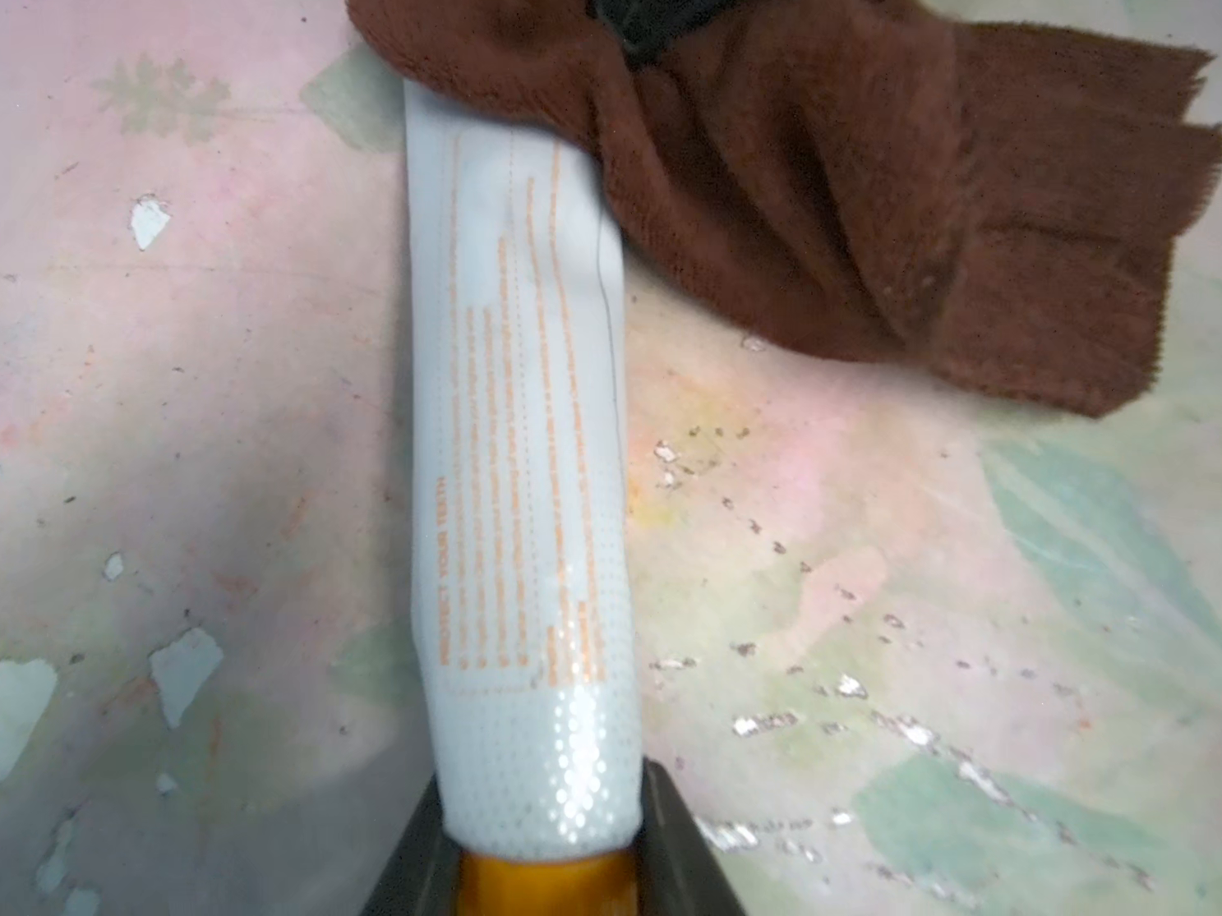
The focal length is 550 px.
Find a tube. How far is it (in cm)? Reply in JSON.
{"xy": [516, 243], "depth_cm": 9.8}
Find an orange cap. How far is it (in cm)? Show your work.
Position in the image: (592, 886)
Opposite edges: (459, 882), (636, 882)
Size in the image = 636 - 459 = 177 px
Real size ≈ 2.3 cm
Distance from the camera = focal length * real size / size in the image = 550 * 2.3 / 177 = 7.1 cm
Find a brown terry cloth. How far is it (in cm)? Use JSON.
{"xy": [921, 188], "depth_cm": 9.2}
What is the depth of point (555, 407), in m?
0.089
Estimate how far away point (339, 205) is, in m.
0.123
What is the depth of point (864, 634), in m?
0.099
